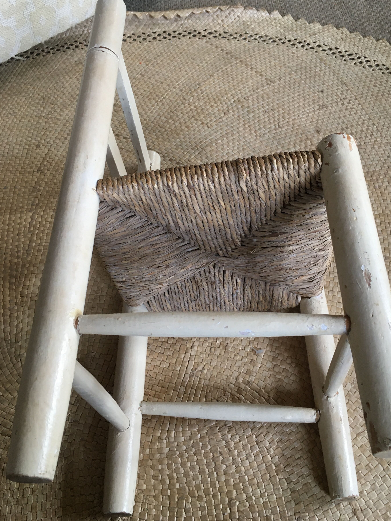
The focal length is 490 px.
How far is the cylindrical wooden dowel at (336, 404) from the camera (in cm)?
62.3
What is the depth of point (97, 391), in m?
0.487
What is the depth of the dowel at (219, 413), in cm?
60.5
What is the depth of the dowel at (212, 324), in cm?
38.9
